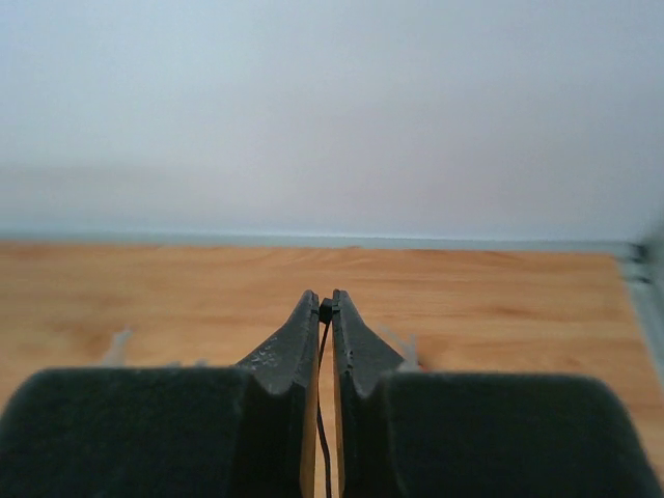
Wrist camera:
Prompt: Is point column 137, row 128 in excess of 30 centimeters from the lens?
Response: Yes

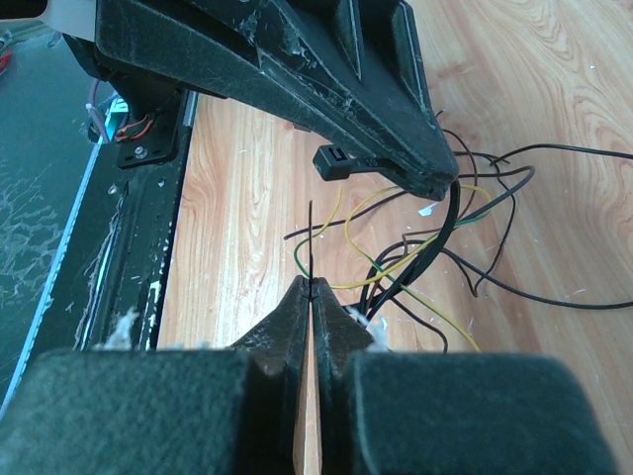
Prompt: Is point column 584, row 97 in excess of 80 centimeters from the lens?
Response: No

